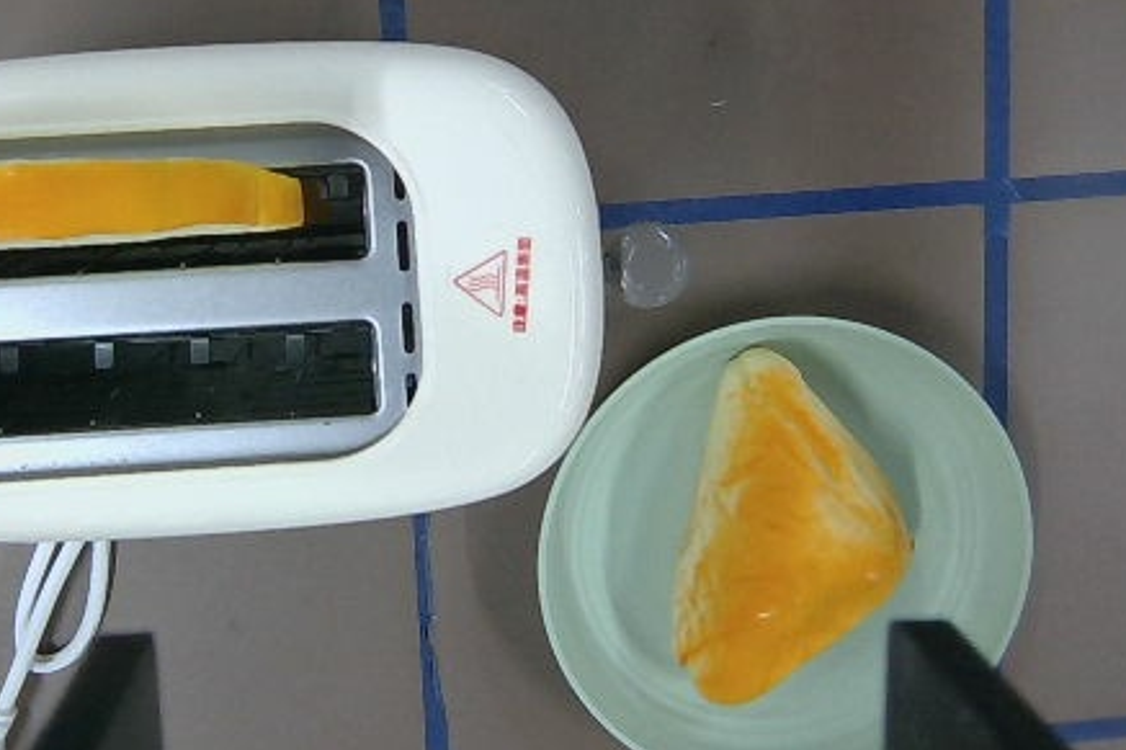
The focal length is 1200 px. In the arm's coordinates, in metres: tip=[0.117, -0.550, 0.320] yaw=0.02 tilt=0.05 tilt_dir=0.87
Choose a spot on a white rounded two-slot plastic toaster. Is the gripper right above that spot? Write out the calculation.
White rounded two-slot plastic toaster: at (382, 359)
Going straight down, the gripper lands at: (454, 394)
Gap right in the picture ≈ -0.019 m
Gap up in the picture ≈ 0.009 m
Picture right, in the arm's axes = (cos(yaw), sin(yaw)) = (cos(0.02), sin(0.02)) = (1.000, 0.020)
Picture up, in the arm's axes = (-sin(yaw), cos(yaw)) = (-0.020, 1.000)
Move = gap right × picture right + gap up × picture up = -0.019 × (1.000, 0.020) + 0.009 × (-0.020, 1.000) = (-0.019, 0.009) m
Target = tip + move = (0.117, -0.550) + (-0.019, 0.009) = (0.098, -0.541) m
Distance to move = √((-0.019)² + 0.009²) = 0.021 m
Lined up (within 0.02 m)? 0.021 ≥ 0.02, so no
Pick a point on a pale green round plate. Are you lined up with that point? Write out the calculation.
Pale green round plate: at (622, 496)
Going straight down, the gripper lands at: (454, 394)
Gap right in the picture ≈ 0.075 m
Gap up in the picture ≈ -0.082 m
Picture right, in the arm's axes = (cos(yaw), sin(yaw)) = (cos(0.02), sin(0.02)) = (1.000, 0.020)
Picture up, in the arm's axes = (-sin(yaw), cos(yaw)) = (-0.020, 1.000)
Move = gap right × picture right + gap up × picture up = 0.075 × (1.000, 0.020) + (-0.082) × (-0.020, 1.000) = (0.077, -0.081) m
Target = tip + move = (0.117, -0.550) + (0.077, -0.081) = (0.194, -0.631) m
Distance to move = √(0.077² + (-0.081)²) = 0.112 m
Lined up (within 0.02 m)? 0.112 ≥ 0.02, so no
